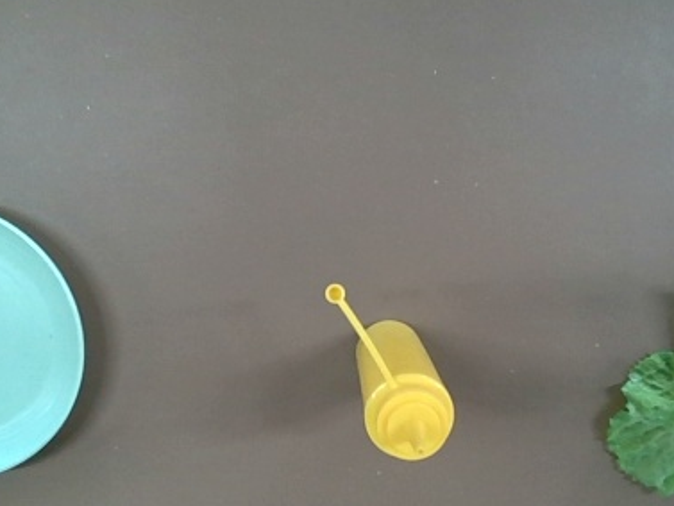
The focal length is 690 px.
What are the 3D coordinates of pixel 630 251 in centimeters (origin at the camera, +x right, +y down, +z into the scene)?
(21.0, -0.1, 49.4)

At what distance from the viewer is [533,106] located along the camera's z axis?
18.97 inches

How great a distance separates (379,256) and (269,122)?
0.395 ft

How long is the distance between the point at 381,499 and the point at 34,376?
27.1 centimetres

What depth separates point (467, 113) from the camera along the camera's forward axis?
18.97 inches

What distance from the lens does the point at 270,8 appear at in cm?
47.3

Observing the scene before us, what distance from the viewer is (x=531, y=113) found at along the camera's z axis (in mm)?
482

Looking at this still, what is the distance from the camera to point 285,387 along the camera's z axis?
0.502 metres

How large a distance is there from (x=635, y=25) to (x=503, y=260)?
181 millimetres

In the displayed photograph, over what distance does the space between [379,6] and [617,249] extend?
0.237 m

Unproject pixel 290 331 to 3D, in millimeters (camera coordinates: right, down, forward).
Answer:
(-33, 57, 497)

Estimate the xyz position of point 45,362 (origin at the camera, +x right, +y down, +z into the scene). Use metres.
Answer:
(-0.209, 0.079, 0.492)

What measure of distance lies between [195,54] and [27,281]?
19.6 cm

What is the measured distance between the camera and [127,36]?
1.557 ft

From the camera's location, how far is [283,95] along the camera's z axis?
0.480m

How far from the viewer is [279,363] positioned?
50.0 centimetres

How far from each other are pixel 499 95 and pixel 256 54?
16.8 centimetres

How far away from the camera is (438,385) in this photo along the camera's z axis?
36.4 cm
